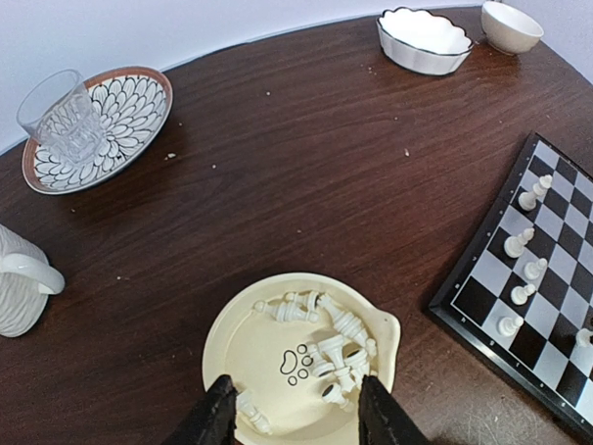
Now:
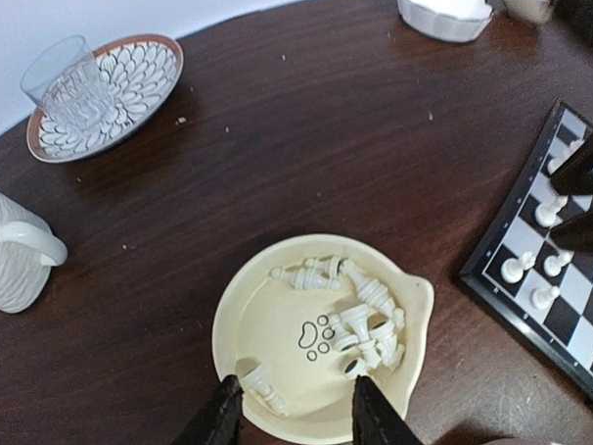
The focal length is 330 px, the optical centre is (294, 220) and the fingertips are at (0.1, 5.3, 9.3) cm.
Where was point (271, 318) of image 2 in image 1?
[255, 347]
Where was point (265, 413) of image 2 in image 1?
[250, 432]
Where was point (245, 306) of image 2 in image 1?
[231, 336]
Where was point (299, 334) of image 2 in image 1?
[281, 362]
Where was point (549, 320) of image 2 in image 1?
[515, 345]
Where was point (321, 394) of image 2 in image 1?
[301, 415]
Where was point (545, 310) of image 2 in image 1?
[511, 336]
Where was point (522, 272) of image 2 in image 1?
[489, 302]
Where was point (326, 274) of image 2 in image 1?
[305, 308]
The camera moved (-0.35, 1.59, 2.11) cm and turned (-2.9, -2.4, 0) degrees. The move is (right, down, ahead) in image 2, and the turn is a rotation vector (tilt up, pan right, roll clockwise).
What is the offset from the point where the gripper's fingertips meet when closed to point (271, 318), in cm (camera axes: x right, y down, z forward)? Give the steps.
Match in image 1: (255, 347)
Lens distortion: too large to triangulate
Estimated depth ≈ 21.4 cm
Right of the camera = (x − centre x) × depth / focal length = (271 − 294) × 21.4 / 330 = -1.5 cm
Down from the camera = (y − centre y) × depth / focal length = (318 − 220) × 21.4 / 330 = 6.4 cm
Offset = (right, down, depth) − fingertips = (-1.5, 6.4, 21.4) − (0.1, 5.3, 9.3) = (-1.6, 1.1, 12.1) cm
Is that point where the fingertips would close? no
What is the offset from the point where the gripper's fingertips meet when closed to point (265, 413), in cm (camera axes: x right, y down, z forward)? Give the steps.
Match in image 1: (250, 432)
Lens distortion: too large to triangulate
Estimated depth ≈ 17.4 cm
Right of the camera ≈ -1.7 cm
Down from the camera ≈ 11.5 cm
Offset = (right, down, depth) − fingertips = (-1.7, 11.5, 17.4) − (0.1, 5.3, 9.3) = (-1.8, 6.2, 8.1) cm
Is that point where the fingertips would close? no
